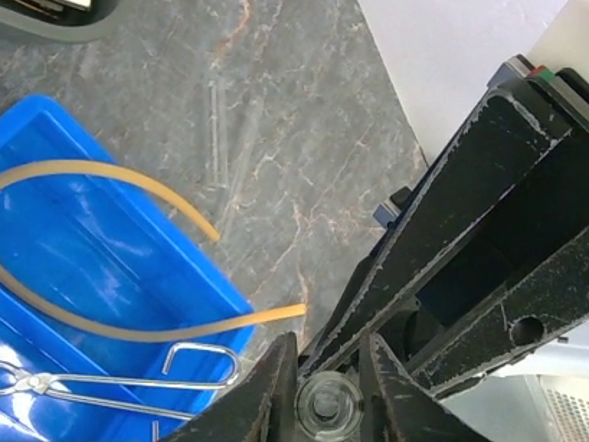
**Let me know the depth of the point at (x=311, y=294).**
In this image, the depth of the point at (x=311, y=294) is roughly 559 mm.

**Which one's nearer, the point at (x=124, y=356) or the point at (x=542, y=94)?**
The point at (x=124, y=356) and the point at (x=542, y=94) differ in depth, and the closer of them is the point at (x=542, y=94).

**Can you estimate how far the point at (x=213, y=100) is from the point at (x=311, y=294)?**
The direct distance between the point at (x=311, y=294) and the point at (x=213, y=100) works out to 204 mm.

